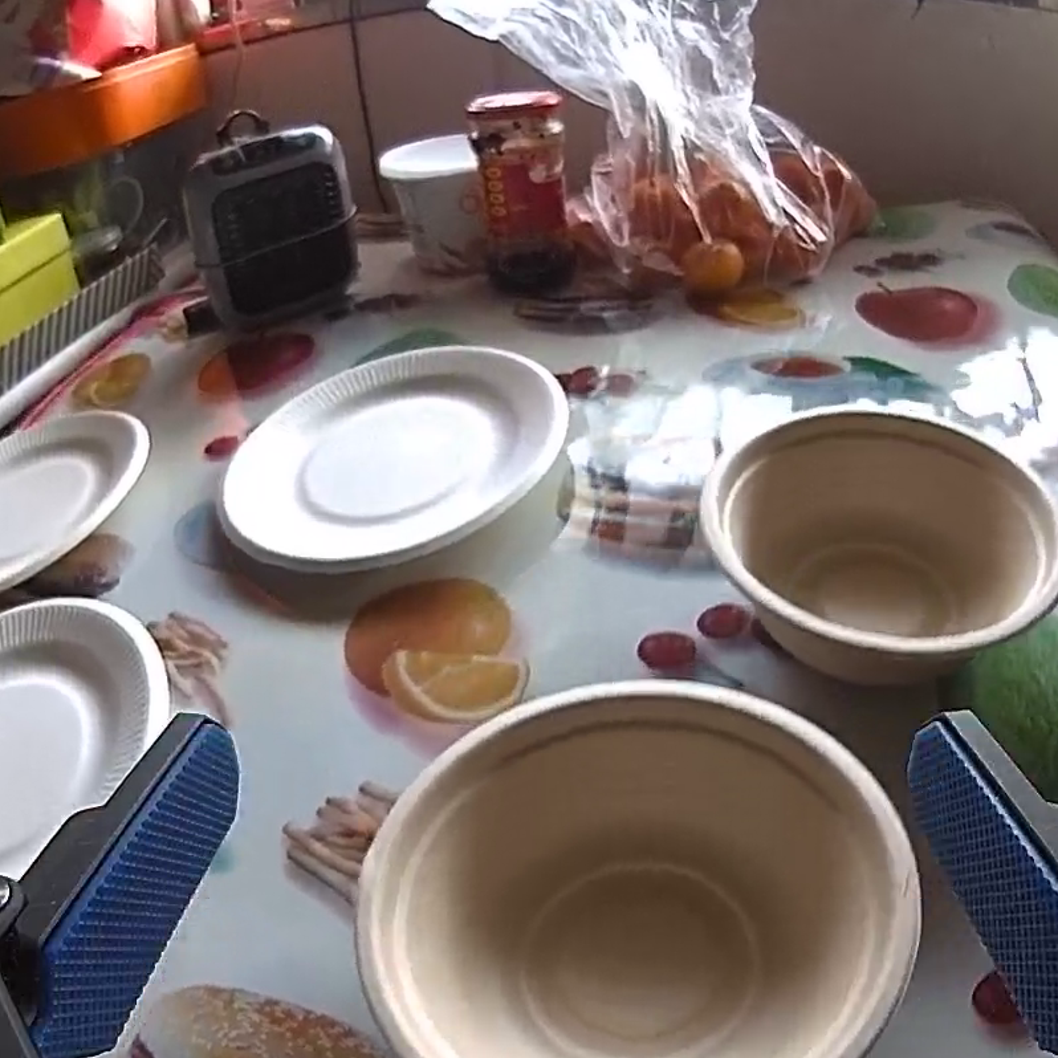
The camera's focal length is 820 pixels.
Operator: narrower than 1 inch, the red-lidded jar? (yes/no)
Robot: No
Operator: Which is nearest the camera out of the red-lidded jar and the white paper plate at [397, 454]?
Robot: white paper plate
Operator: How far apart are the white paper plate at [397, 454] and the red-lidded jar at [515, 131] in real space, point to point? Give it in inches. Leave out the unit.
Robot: 9.3
